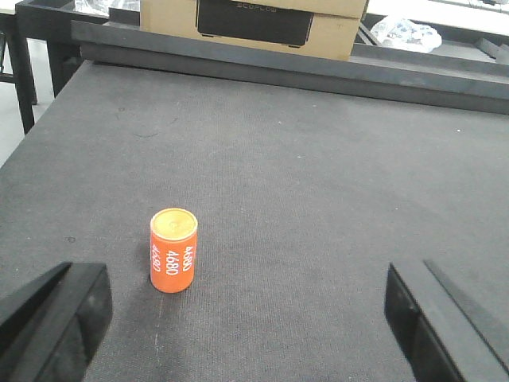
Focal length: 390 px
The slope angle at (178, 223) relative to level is 2°.
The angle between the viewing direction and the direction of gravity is 52°.
